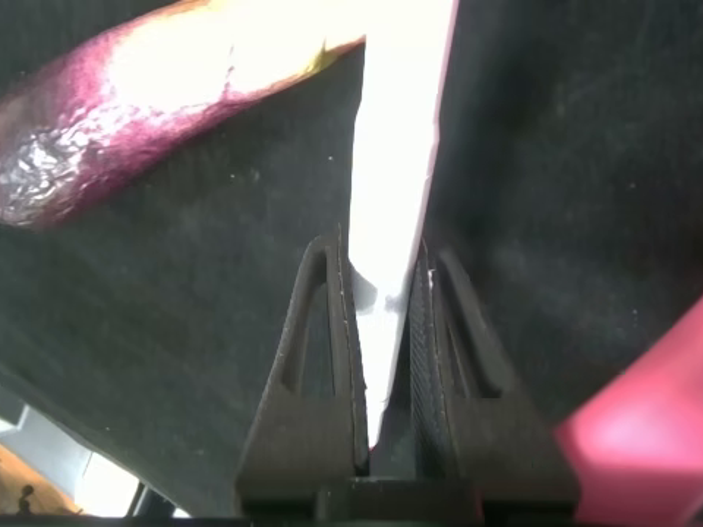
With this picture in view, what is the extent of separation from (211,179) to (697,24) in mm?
132

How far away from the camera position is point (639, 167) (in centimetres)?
10.3

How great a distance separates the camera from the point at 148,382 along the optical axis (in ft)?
0.814

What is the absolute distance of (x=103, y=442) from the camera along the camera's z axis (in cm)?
31.7

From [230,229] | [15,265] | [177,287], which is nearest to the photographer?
[230,229]

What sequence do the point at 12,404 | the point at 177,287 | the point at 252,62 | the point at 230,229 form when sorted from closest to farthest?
the point at 252,62, the point at 230,229, the point at 177,287, the point at 12,404

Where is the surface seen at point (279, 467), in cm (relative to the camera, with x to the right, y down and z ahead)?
(-1.1, 3.1, 7.2)

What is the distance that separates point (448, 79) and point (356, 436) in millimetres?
82

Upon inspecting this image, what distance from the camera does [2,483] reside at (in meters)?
2.588

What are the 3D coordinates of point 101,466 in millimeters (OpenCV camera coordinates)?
(-211, 171, 392)

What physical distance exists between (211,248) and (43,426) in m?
0.351

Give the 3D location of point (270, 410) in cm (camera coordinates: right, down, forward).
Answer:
(-1.4, 2.5, 8.0)

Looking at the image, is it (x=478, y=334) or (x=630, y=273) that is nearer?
(x=478, y=334)

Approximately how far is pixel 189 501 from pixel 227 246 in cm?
21.6

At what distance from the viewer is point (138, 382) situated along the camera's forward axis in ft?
0.830

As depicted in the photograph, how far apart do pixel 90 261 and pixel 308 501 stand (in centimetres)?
19.0

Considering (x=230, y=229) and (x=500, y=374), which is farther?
(x=230, y=229)

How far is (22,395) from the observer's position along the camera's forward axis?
13.24 inches

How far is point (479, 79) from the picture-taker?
4.30 inches

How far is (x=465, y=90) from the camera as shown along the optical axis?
11.1 cm

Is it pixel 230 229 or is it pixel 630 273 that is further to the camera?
pixel 230 229

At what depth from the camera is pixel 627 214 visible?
10.9cm

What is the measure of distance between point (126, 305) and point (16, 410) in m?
0.288
